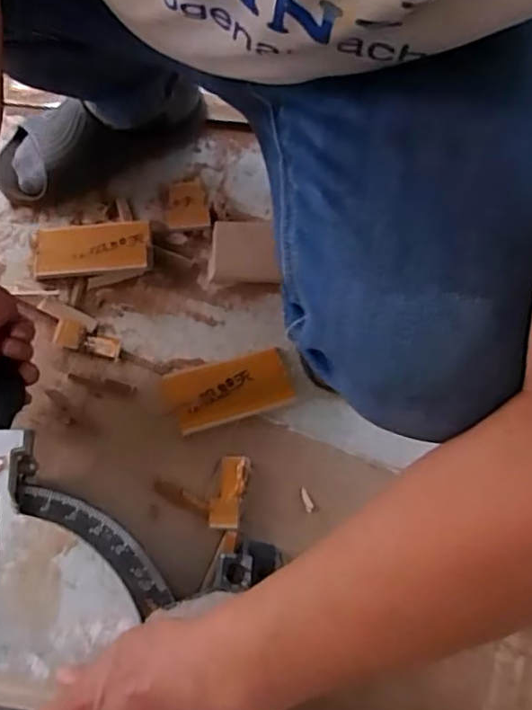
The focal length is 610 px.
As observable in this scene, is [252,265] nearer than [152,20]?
No

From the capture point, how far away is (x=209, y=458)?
0.611 m

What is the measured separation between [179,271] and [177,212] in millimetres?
79

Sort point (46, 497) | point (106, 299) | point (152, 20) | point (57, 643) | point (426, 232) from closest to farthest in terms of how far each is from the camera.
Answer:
point (426, 232) → point (152, 20) → point (57, 643) → point (46, 497) → point (106, 299)

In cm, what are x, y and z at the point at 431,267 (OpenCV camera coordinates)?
(6.3, -3.4, 25.8)

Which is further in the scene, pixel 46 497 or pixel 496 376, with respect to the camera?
pixel 46 497

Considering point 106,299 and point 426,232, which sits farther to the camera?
point 106,299

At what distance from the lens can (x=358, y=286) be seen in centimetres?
27.2

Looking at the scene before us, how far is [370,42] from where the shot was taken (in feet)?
1.000

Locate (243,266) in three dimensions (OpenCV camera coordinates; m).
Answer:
(-0.032, -0.103, 0.725)

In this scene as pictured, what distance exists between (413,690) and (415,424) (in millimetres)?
370

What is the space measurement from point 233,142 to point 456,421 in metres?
0.600

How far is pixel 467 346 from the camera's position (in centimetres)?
26.7

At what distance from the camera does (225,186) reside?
76.6cm

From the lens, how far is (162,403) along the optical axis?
631 millimetres

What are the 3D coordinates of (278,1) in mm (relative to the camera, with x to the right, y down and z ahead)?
(3, -150, 272)

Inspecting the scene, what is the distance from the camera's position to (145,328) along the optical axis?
2.198 feet

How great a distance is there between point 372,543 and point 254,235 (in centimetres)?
50.8

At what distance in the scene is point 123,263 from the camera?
2.225 feet

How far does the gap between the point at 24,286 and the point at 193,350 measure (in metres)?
0.211

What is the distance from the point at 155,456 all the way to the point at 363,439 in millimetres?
221

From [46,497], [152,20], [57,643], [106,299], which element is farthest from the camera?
[106,299]

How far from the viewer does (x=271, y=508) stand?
600 mm
